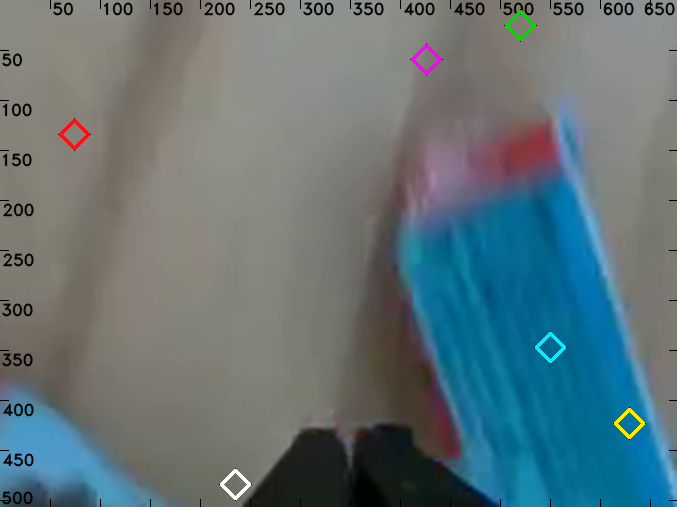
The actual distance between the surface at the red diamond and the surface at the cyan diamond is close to 8.3 centimetres.
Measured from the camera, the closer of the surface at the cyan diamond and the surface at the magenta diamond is the surface at the cyan diamond.
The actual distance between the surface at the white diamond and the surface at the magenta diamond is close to 8.2 centimetres.
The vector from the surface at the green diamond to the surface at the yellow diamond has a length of 7.6 centimetres.
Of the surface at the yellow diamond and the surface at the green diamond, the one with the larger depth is the surface at the green diamond.
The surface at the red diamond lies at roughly 16.0 centimetres from the camera.
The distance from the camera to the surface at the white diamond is 16.7 centimetres.
